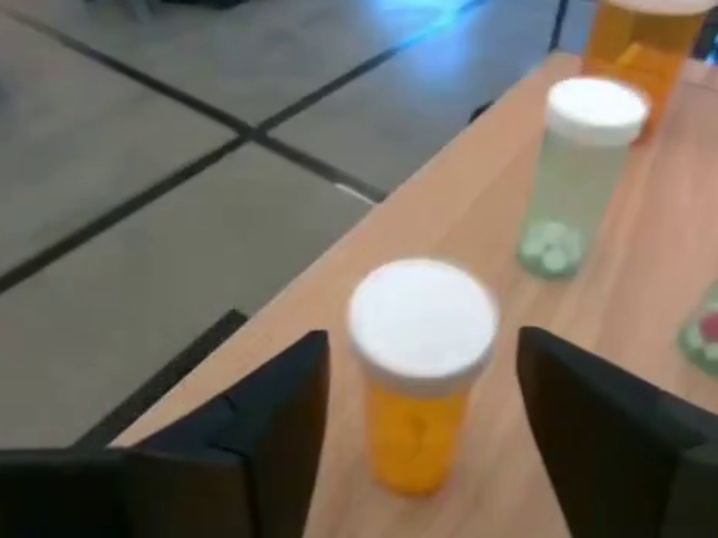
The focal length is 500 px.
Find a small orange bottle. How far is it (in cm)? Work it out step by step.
Position in the image: (421, 311)
Endpoints: (358, 356), (469, 393)
Size in pixels = sqrt((469 - 358)**2 + (393 - 356)**2) = 117 px
Real size ~ 2.0 cm
Distance = focal length * real size / size in pixels = 500 * 2.0 / 117 = 8.5 cm
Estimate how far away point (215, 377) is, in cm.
14.6
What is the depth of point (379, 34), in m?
2.503
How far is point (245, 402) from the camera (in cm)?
7.1
